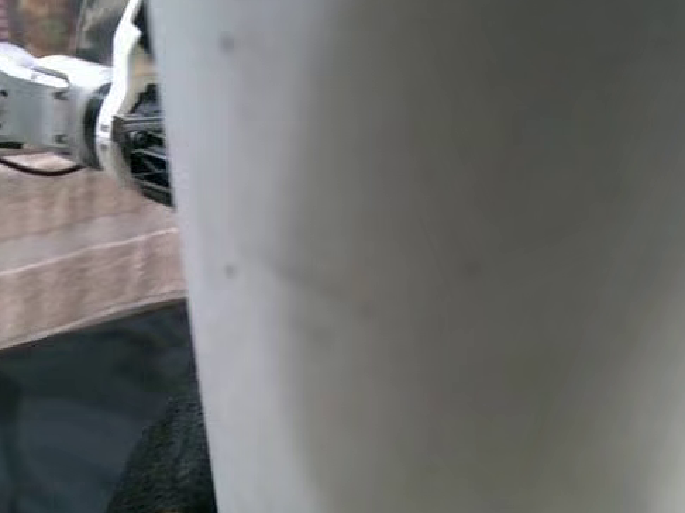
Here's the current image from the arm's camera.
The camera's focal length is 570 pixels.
What's the depth of point (189, 505) in this frame, in centimeters? Answer: about 6.6 cm
Point (100, 158) is how far from point (21, 482), in centimeters? Answer: about 15.3 cm
nearer the camera? point (114, 106) or point (348, 4) Answer: point (348, 4)
For this image, is point (268, 309) less than 7.3 cm away from the camera? Answer: yes
Quick one: depth of point (21, 482), in centimeters? Answer: about 24.3 cm
